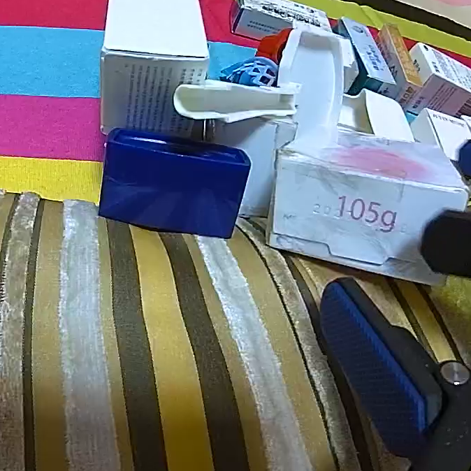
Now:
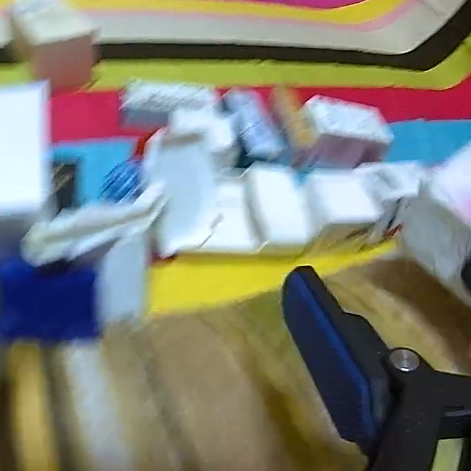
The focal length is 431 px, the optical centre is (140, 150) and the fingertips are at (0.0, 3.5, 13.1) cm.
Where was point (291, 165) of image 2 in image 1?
[398, 101]
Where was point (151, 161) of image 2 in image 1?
[285, 58]
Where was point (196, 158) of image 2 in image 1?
[328, 65]
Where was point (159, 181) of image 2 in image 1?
[291, 81]
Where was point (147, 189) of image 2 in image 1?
[282, 84]
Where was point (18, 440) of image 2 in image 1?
[146, 333]
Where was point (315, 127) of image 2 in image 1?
[423, 70]
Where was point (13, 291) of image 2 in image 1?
[143, 158]
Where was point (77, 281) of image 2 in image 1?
[221, 155]
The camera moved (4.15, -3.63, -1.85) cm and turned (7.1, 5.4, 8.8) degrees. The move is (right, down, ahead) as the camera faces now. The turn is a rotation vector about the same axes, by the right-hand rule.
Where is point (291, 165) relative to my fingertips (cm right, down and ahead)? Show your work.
Same point in image 1: (398, 101)
Lens distortion: too large to triangulate
Depth by eye ≈ 30.5 cm
Right of the camera ≈ 11.1 cm
Down from the camera ≈ 1.2 cm
From the fingertips = (right, down, depth) - fingertips = (11.1, 1.2, 30.5) - (0.0, 3.5, 13.1) = (11.1, -2.3, 17.4) cm
Is that point where the fingertips would close? no
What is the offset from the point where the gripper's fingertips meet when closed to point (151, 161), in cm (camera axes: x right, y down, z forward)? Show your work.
Same point in image 1: (285, 58)
Lens distortion: too large to triangulate
Depth by eye ≈ 22.5 cm
Right of the camera = (x - centre x) · depth / focal length = (151 - 140) · 22.5 / 431 = 0.6 cm
Down from the camera = (y - centre y) · depth / focal length = (161 - 150) · 22.5 / 431 = 0.6 cm
From the fingertips = (right, down, depth) - fingertips = (0.6, 0.6, 22.5) - (0.0, 3.5, 13.1) = (0.6, -2.9, 9.4) cm
Is that point where the fingertips would close? no
